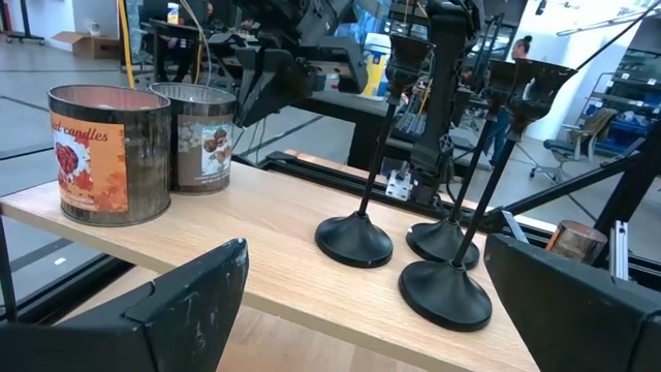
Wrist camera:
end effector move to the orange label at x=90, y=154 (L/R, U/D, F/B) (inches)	left: 6.7 / up: 0.1 / forward: 4.6
